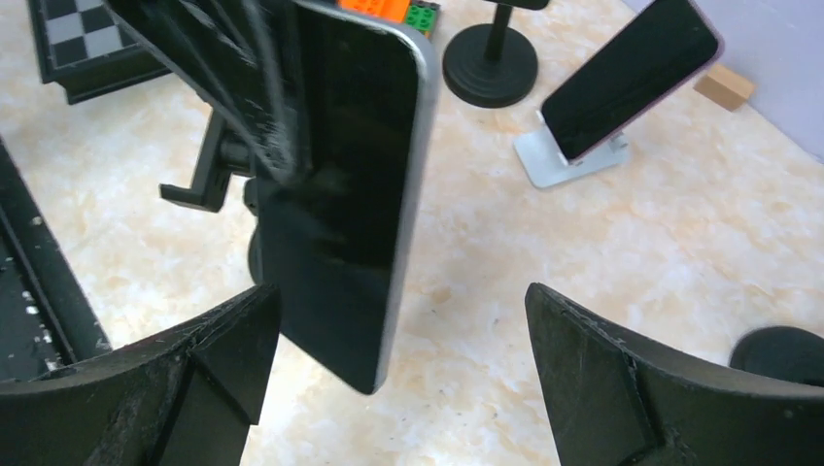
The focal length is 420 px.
Along the approach vector, what's the offset from the TCP to the phone at (668, 44)?
(1) 13.0 cm (2) 24.5 cm
2
Given the gripper's current pointing direction, how far ahead of the fingertips is the white stand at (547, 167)?
(1) 124.8 cm (2) 26.5 cm (3) 12.2 cm (4) 57.5 cm
2
Right or left: which way to slide the gripper toward the white stand?
(1) right (2) left
1
By how much, and which way, is the phone at (668, 44) off to the side of the gripper?
(1) 20.5 cm to the left (2) 20.5 cm to the right
2
